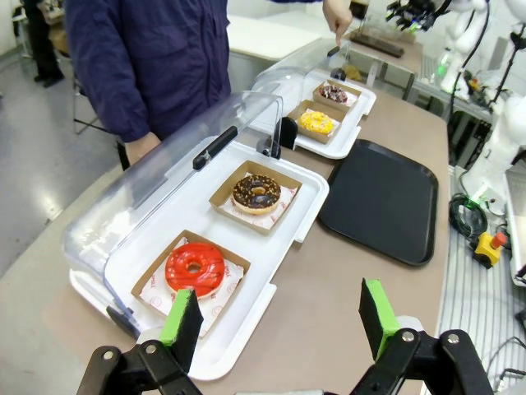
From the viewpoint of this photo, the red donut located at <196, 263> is 0.451 m away.
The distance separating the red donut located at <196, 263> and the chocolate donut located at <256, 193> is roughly 0.187 m.
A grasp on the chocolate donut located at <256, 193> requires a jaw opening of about 0.089 m.
